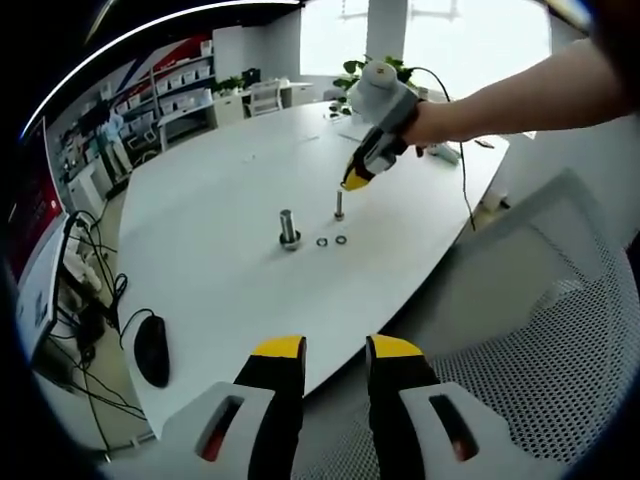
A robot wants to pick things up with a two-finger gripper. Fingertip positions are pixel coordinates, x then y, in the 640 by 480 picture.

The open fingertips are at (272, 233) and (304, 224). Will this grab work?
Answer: Yes

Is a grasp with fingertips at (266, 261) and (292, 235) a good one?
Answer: No

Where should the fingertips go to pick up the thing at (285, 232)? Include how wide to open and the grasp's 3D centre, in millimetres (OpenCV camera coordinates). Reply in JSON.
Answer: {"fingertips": [[269, 233], [307, 224]], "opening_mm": 62, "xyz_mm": [-66, -20, 331]}

